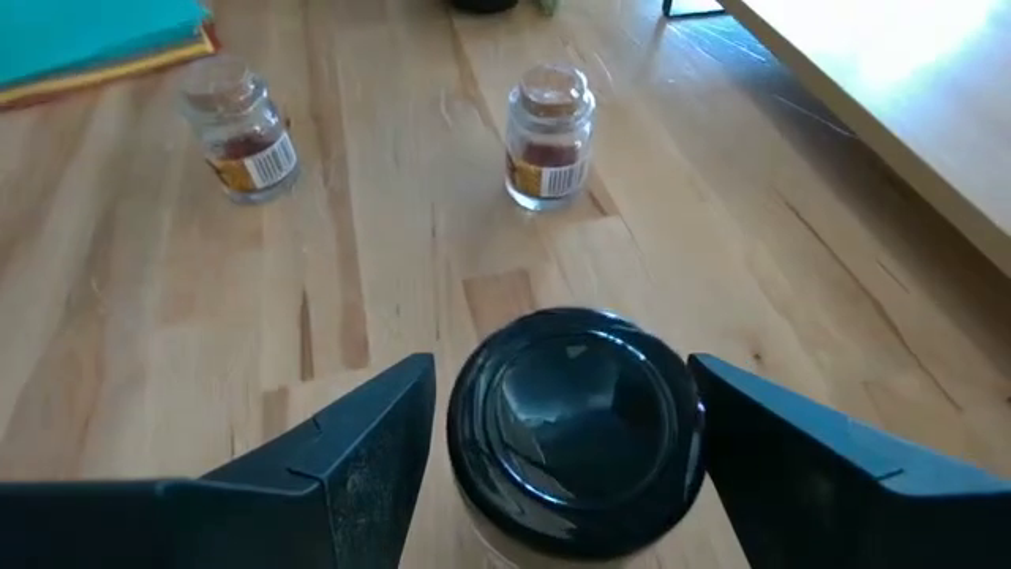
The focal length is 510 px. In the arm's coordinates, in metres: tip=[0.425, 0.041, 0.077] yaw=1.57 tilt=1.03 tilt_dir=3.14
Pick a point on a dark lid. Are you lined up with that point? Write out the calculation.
Dark lid: at (574, 425)
Where the gripper would land, going straight down: (566, 373)
Gap right in the image ~ -0.001 m
Gap up in the image ~ -0.018 m
Image right, in the arm's axes = (cos(yaw), sin(yaw)) = (cos(1.57), sin(1.57)) = (0.001, 1.000)
Image up, in the arm's axes = (-sin(yaw), cos(yaw)) = (-1.000, 0.001)
Move = gap right * image right + gap up * image up = -0.001 * (0.001, 1.000) + (-0.018) * (-1.000, 0.001) = (0.018, -0.001) m
Target = tip + move = (0.425, 0.041) + (0.018, -0.001) = (0.443, 0.040) m
Length of the move = sqrt(0.018**2 + (-0.001)**2) = 0.018 m
Lined up (within 0.02 m)? 0.018 < 0.02, so yes
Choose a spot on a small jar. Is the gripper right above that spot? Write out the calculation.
Small jar: at (553, 103)
Where the gripper would land, going straight down: (566, 373)
Gap right in the image ~ 0.005 m (as if seen from straight overhead; perspective puts the point's pixel left of the landing spot)
Gap up in the image ~ 0.146 m
Image right, in the arm's axes = (cos(yaw), sin(yaw)) = (cos(1.57), sin(1.57)) = (0.001, 1.000)
Image up, in the arm's axes = (-sin(yaw), cos(yaw)) = (-1.000, 0.001)
Move = gap right * image right + gap up * image up = 0.005 * (0.001, 1.000) + 0.146 * (-1.000, 0.001) = (-0.146, 0.005) m
Target = tip + move = (0.425, 0.041) + (-0.146, 0.005) = (0.279, 0.046) m
Length of the move = sqrt((-0.146)**2 + 0.005**2) = 0.146 m
Lined up (within 0.02 m)? 0.146 >= 0.02, so no
